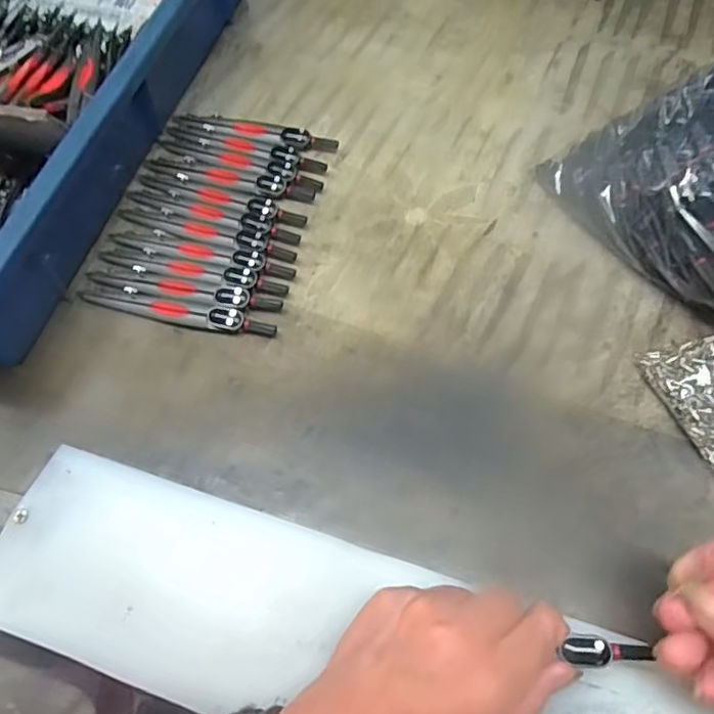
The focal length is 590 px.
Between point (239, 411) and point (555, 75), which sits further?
point (555, 75)

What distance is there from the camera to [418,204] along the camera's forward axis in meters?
0.424

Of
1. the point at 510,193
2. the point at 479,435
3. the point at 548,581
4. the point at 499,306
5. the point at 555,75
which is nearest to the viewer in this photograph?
the point at 548,581

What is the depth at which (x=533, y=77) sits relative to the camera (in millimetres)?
482

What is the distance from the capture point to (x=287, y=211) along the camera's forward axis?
0.409m

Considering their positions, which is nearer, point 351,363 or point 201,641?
point 201,641

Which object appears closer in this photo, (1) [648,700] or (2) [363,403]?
(1) [648,700]

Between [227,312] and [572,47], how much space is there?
0.376m

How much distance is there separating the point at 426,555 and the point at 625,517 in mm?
110

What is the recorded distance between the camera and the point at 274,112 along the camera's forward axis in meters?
0.465

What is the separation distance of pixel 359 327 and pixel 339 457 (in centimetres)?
8.7

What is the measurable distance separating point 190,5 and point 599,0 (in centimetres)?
35.5

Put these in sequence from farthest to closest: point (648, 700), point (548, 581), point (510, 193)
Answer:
point (510, 193), point (548, 581), point (648, 700)

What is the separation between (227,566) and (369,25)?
459 mm

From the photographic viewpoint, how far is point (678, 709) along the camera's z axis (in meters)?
0.265

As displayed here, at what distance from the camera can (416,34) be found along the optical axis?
510mm

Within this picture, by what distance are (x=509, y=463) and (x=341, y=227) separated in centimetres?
19.7

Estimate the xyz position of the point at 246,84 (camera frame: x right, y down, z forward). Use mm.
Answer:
(-90, -221, 477)

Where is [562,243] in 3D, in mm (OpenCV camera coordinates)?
(141, -78, 406)

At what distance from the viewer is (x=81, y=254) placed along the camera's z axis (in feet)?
1.285

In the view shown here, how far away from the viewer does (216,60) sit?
49.4 cm

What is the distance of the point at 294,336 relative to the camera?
37.2 cm

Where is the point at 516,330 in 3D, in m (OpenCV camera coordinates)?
(0.101, -0.017, 0.375)
